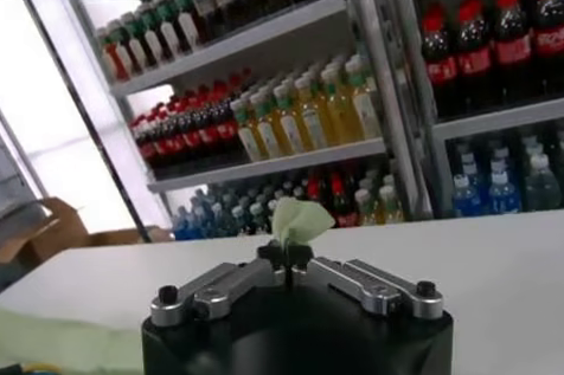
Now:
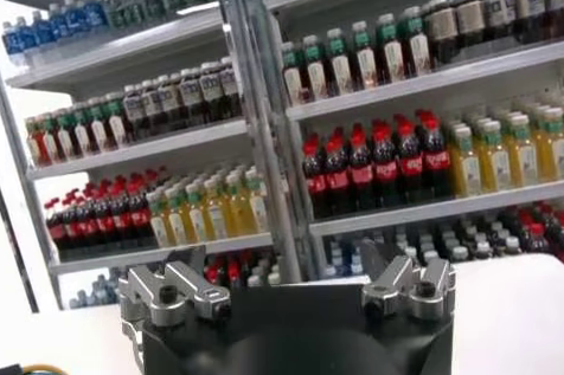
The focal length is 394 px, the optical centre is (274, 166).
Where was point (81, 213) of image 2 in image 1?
[166, 129]
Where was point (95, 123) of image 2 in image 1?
[164, 25]
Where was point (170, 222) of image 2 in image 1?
[259, 133]
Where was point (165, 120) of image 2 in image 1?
[240, 8]
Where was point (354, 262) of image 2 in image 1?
[495, 169]
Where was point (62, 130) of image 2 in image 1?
[132, 39]
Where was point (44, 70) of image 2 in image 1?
out of view
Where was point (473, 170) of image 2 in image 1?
out of view
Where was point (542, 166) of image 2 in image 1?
out of view
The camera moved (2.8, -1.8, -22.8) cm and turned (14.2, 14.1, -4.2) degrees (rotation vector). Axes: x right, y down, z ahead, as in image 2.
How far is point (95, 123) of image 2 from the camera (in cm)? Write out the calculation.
In image 1: (164, 25)
Lens distortion: small
Corrected for the turn = (164, 25) rotated by (-14.2, -14.1, 4.2) degrees = (68, 109)
Parallax in x = 68 - 95 = -27 px
Pixels from centre = 68 - 274 = -206 px
Depth = (focal length * move right - pixels from centre * move ahead) / parallax = (394 * 2.8 - (-206) * (-22.8)) / (-27) = (1103.2 - 4696.8) / (-27) = -3593.6 / (-27) = 133.1 cm
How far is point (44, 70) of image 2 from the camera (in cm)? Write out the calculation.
In image 1: out of view, so can't triangulate
Estimated depth ~ 140.3 cm
